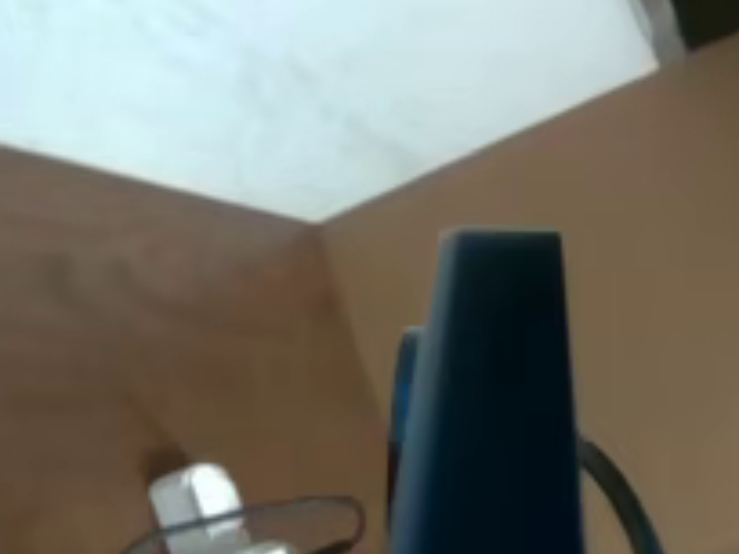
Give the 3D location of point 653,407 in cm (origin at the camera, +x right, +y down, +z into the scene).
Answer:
(24.8, 11.4, 100.3)

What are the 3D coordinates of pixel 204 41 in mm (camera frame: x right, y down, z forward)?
(-89, -128, 666)

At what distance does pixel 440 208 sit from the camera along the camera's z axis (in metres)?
1.091

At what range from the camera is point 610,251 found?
1025 millimetres

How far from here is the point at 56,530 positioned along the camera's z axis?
0.611 metres

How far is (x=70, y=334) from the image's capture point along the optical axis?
2.299 feet

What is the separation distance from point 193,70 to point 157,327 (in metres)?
0.186

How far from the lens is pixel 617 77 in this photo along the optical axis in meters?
0.997

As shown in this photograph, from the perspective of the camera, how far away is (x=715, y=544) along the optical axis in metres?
0.976

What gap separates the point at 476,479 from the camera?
0.081 m

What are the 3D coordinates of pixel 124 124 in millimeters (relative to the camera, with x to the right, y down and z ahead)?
(-149, -93, 752)

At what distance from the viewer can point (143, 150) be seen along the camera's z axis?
0.806 meters

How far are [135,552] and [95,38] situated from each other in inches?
10.98

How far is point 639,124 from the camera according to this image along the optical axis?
1018 millimetres

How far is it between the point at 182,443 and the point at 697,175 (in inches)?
19.74
